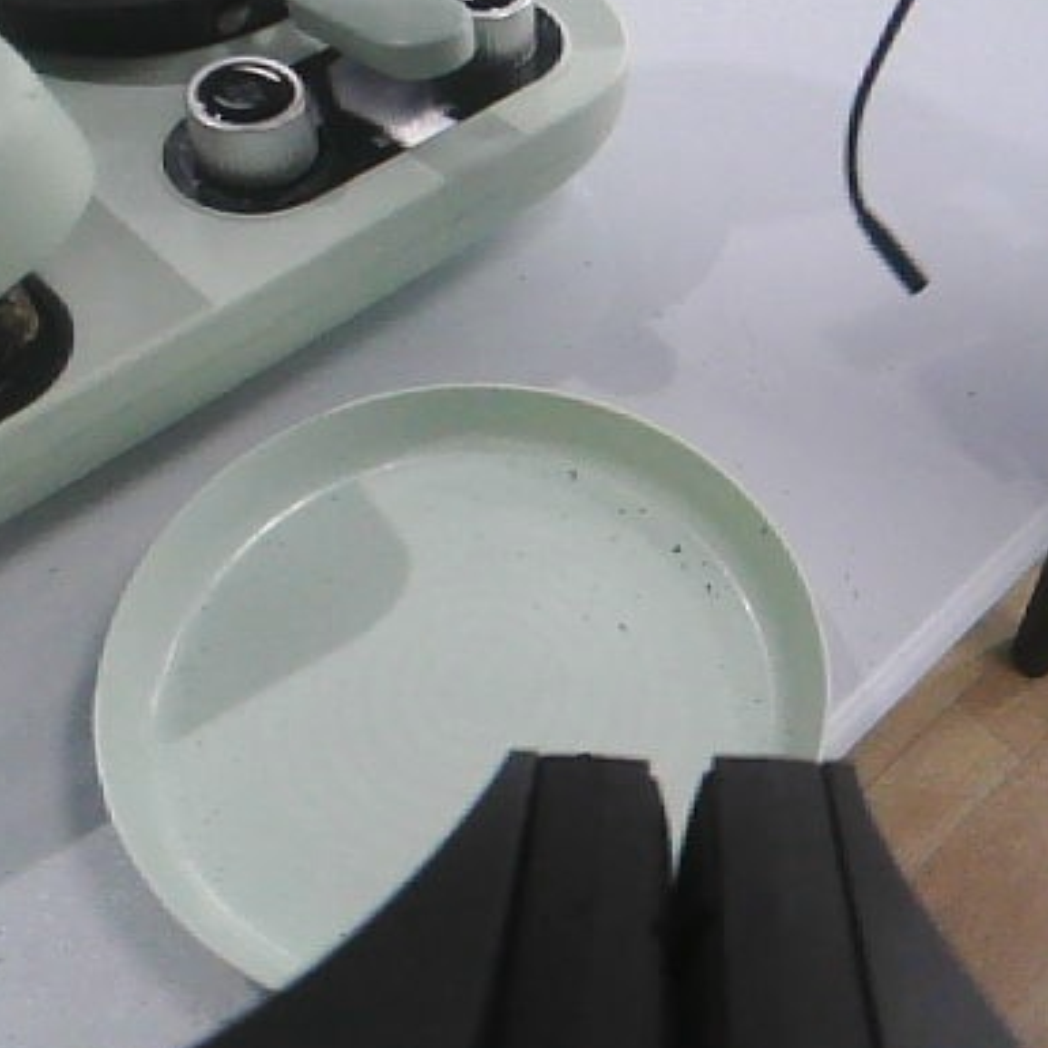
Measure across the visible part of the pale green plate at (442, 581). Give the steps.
True size ≈ 18.2 cm
Edges: (100, 777), (763, 520)
Size in the image = √((763 - 100)² + (777 - 520)²) = 711 px
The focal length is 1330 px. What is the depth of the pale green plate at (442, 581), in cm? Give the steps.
Distance = focal length × true size / size in the image = 1330 × 18.2 / 711 = 34.0 cm
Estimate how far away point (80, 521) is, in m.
0.378
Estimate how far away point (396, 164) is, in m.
0.386
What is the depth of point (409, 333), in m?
0.429
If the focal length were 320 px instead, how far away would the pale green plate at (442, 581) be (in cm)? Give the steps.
Distance = focal length × true size / size in the image = 320 × 18.2 / 711 = 8.2 cm
